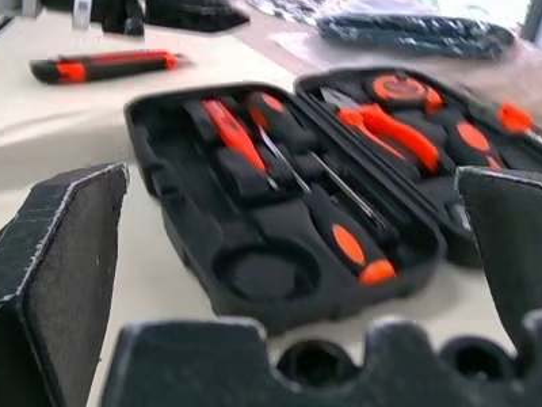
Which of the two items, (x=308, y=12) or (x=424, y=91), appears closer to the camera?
(x=424, y=91)

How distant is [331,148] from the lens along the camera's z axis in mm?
396

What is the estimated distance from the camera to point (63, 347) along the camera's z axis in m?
0.07

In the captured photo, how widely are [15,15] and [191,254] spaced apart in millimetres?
193

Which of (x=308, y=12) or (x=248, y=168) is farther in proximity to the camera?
(x=308, y=12)

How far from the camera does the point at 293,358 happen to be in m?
0.05

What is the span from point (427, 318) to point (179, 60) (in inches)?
15.47

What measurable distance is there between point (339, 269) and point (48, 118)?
0.28 meters

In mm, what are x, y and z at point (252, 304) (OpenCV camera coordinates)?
(-9, 50, 272)

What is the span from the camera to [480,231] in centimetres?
9.6

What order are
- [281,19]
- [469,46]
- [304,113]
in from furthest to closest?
[281,19], [469,46], [304,113]

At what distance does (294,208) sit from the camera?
0.34 metres

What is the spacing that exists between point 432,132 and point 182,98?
0.20m

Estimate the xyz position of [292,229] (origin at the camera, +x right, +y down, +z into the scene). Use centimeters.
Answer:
(1.2, 1.5, 32.0)

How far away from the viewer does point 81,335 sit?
0.07 metres

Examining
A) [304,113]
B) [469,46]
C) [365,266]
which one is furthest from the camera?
[469,46]

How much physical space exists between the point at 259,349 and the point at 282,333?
0.753 feet

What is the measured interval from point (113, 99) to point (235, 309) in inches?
11.16

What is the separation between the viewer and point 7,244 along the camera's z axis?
0.213 feet

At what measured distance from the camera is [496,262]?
0.298 ft

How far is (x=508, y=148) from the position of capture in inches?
16.47

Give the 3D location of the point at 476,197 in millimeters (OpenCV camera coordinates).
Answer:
(36, -1, 96)

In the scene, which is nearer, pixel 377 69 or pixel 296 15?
pixel 377 69
